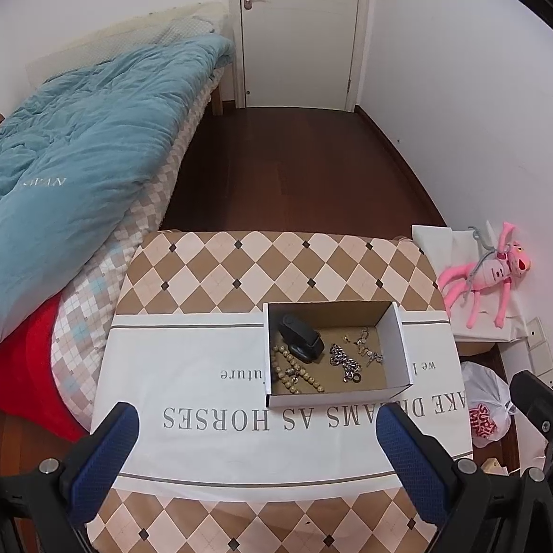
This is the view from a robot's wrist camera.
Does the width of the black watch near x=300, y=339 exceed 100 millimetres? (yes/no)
no
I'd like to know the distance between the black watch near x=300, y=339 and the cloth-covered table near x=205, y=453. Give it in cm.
19.4 centimetres
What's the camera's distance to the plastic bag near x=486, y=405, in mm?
611 millimetres
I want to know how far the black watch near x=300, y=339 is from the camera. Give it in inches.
14.7 inches
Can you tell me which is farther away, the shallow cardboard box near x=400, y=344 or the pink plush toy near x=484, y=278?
the pink plush toy
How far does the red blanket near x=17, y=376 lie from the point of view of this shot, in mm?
358 millimetres
